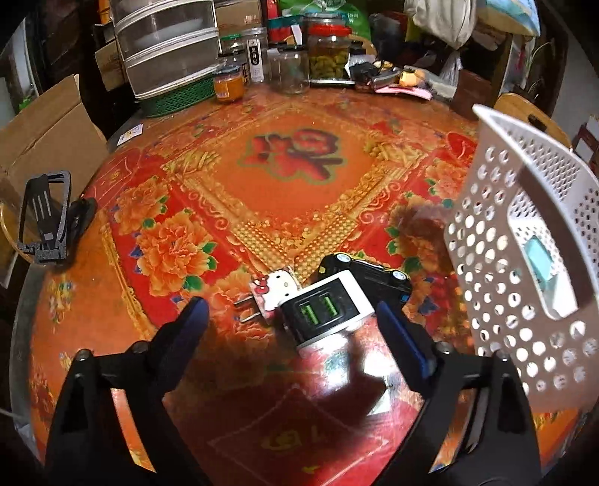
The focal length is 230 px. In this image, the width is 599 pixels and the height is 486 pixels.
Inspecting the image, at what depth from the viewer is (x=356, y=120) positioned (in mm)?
329

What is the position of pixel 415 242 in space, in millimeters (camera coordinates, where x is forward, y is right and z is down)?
(190, 113, 7)

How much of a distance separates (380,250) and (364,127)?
223 millimetres

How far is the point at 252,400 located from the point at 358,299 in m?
0.10

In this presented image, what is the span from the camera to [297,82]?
0.39 metres

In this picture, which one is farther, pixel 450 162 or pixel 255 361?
pixel 450 162

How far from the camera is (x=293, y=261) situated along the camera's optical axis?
0.615ft

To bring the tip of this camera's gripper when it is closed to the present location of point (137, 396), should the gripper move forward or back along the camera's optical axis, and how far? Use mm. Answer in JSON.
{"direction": "back", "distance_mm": 85}

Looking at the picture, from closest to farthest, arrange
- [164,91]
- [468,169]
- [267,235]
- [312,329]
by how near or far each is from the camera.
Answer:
[312,329] → [267,235] → [468,169] → [164,91]

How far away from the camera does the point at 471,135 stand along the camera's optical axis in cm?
32.1

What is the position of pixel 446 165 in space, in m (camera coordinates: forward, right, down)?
(0.258, 0.213, -0.096)

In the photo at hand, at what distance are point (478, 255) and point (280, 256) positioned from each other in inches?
6.14

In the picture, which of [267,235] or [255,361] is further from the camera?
[267,235]

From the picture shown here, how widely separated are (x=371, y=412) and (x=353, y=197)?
7.65 inches

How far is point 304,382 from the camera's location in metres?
0.13

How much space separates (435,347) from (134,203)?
322 mm

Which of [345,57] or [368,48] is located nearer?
[345,57]

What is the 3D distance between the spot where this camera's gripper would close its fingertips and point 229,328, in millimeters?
64

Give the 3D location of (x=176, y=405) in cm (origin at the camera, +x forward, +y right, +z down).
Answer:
(11.8, -8.6, 12.6)

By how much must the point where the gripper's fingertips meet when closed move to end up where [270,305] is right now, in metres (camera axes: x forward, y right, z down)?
(0.002, -0.013, 0.007)

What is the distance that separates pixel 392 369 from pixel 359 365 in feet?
0.08

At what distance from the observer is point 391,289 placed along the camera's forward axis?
135 mm

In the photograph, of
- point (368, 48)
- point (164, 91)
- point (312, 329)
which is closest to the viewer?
point (312, 329)

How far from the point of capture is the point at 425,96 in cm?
38.3

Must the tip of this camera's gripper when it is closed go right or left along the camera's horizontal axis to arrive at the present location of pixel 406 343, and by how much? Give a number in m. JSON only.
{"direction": "right", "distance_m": 0.046}

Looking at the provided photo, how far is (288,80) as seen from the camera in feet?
1.27

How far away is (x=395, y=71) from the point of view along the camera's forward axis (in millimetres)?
392
